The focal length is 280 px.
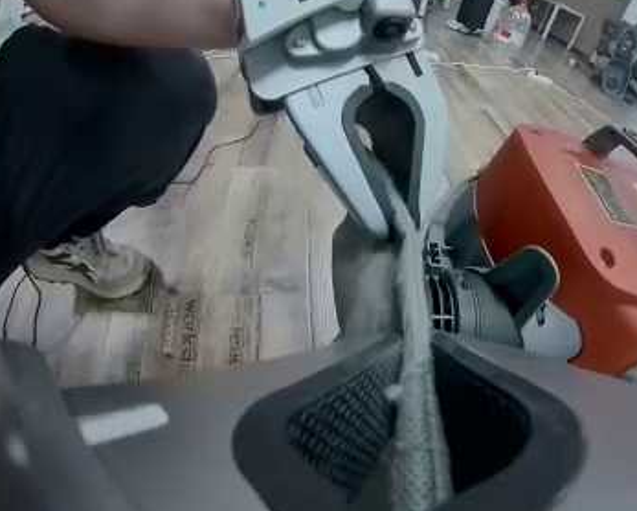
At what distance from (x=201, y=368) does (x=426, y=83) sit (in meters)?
0.559

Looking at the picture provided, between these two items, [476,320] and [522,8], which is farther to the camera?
[522,8]

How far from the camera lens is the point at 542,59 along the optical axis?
183.6cm

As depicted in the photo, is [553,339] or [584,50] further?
[584,50]

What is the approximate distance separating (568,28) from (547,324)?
621.5 centimetres

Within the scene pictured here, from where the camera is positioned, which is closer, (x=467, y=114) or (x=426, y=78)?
(x=426, y=78)

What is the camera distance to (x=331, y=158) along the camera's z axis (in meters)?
0.131

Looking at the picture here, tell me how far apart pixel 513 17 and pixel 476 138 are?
62.57 inches

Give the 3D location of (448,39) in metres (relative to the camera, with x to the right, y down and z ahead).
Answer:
(0.970, -1.802, 1.697)

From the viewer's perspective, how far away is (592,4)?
1.874 meters

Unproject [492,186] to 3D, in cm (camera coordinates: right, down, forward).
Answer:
(12.9, -5.0, 17.6)

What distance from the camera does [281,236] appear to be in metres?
0.658

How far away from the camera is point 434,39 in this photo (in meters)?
1.642

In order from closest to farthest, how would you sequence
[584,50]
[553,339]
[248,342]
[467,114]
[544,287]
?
[544,287] < [553,339] < [248,342] < [467,114] < [584,50]

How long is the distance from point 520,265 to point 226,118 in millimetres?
1005

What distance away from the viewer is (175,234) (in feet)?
2.172

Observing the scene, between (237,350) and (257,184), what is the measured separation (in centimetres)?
40.7

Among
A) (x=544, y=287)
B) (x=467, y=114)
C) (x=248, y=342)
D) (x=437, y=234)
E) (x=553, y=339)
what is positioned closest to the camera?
(x=544, y=287)

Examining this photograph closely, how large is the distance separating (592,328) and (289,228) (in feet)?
1.988

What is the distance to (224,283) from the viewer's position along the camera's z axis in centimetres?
59.9

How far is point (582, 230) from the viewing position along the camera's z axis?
107 millimetres

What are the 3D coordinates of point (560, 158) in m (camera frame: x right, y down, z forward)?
(0.172, -0.066, 0.140)

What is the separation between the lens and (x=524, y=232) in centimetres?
14.3
